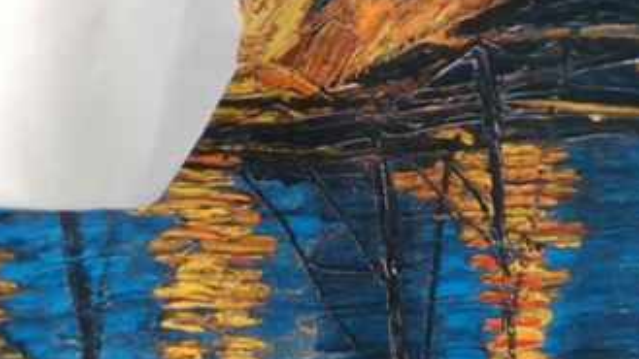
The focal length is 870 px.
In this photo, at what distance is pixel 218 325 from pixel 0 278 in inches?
4.00

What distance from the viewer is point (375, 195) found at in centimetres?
39.1

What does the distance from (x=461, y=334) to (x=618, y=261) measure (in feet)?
0.254

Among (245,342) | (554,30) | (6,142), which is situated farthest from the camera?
(245,342)

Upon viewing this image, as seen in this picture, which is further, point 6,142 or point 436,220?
point 436,220

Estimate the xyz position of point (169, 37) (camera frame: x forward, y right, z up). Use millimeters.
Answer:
(333, -56, 53)

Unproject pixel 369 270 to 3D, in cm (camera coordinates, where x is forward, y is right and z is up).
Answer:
(39.5, 2.3, -4.1)

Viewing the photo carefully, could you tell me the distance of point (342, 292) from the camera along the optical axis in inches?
15.62

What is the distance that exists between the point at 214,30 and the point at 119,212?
99mm

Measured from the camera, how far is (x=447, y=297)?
394 mm

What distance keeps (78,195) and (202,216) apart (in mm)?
89

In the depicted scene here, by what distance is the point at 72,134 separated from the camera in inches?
12.39

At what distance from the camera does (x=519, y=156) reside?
0.383 metres

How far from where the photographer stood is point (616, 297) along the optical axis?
386mm

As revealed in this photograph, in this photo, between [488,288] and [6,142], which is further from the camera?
[488,288]

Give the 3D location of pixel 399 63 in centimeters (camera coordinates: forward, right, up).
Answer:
(38.3, 3.5, 5.1)

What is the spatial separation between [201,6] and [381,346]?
0.170 meters

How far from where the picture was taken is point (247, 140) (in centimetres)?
39.4

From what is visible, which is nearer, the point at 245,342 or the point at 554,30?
the point at 554,30

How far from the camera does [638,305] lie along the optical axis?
38.7cm

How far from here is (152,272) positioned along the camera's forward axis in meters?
0.404

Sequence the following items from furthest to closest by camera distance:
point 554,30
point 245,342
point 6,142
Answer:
point 245,342
point 554,30
point 6,142

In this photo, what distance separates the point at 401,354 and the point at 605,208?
0.112 metres
